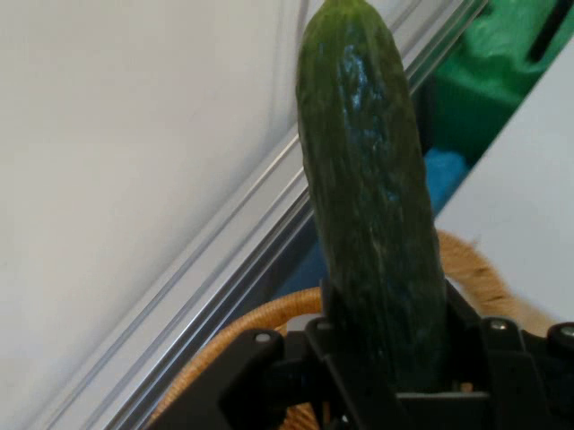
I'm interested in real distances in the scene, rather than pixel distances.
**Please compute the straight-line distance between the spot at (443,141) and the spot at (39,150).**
Roughly 0.527 m.

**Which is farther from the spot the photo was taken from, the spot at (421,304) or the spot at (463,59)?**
The spot at (463,59).

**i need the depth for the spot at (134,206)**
Roughly 0.444 m.

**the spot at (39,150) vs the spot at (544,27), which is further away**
The spot at (544,27).

